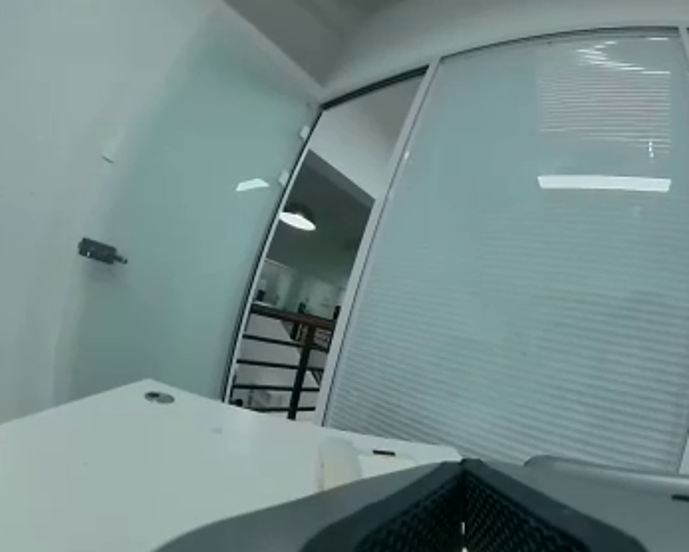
Q: In this photo, does point 612,62 lie less than 0.4 meters from the point the shot was taken from? Return a boolean.
A: False
Q: Quick one: depth of the telephone at 338,465? (in meters) Answer in a sentence.
A: The telephone at 338,465 appears at a camera distance of 0.343 meters.
Q: Give the depth of point 511,306 relative to the camera. (in meters) Tell me briefly.
A: Along the camera's viewing axis, point 511,306 is 0.664 meters out.
Q: i need the depth for point 352,92
(in meters) Tell me briefly.
A: Point 352,92 sits 1.683 meters from the camera.
Q: Can you see whether point 431,273 or point 477,38 is farther from the camera? Answer in a sentence.
A: Depth comparison of point 431,273 and point 477,38: the farther is point 477,38.
